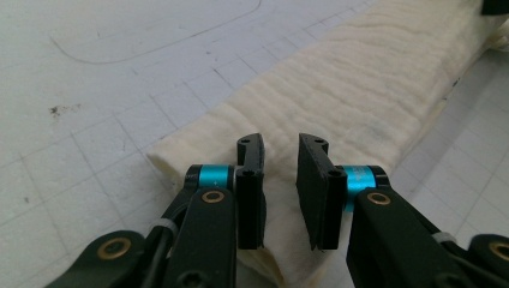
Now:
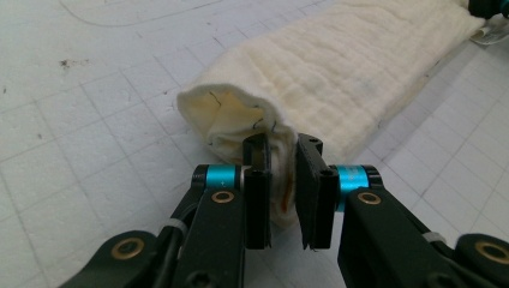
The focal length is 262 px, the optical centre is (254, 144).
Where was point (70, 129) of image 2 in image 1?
[60, 188]
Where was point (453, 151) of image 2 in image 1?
[479, 189]
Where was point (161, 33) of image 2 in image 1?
[157, 67]
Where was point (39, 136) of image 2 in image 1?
[25, 200]
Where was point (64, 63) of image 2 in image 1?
[54, 110]
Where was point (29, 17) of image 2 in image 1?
[18, 59]
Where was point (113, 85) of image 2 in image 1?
[106, 133]
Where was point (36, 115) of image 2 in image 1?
[23, 175]
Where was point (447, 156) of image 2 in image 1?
[473, 195]
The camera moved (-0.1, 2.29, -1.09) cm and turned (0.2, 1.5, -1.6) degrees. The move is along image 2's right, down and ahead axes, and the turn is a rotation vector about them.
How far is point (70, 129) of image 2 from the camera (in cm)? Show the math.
Match in image 1: (60, 188)
Lens distortion: small
Corrected for the turn = (60, 188) rotated by (-0.2, -1.5, 1.6) degrees = (48, 184)
Parallax in y = 184 - 129 = 55 px
Pixels from centre = 184 - 144 = 40 px
Depth = (focal length · move down - pixels from centre · move ahead) / parallax = (262 · 2.29 - 40 · (-1.09)) / 55 = (599.98 - (-43.6)) / 55 = 643.58 / 55 = 11.7 cm
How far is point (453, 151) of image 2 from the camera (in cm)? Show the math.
Match in image 1: (479, 189)
Lens distortion: small
Corrected for the turn = (479, 189) rotated by (-0.2, -1.5, 1.6) degrees = (466, 195)
Parallax in y = 195 - 151 = 44 px
Pixels from centre = 195 - 144 = 51 px
Depth = (focal length · move down - pixels from centre · move ahead) / parallax = (262 · 2.29 - 51 · (-1.09)) / 44 = (599.98 - (-55.59)) / 44 = 655.57 / 44 = 14.9 cm
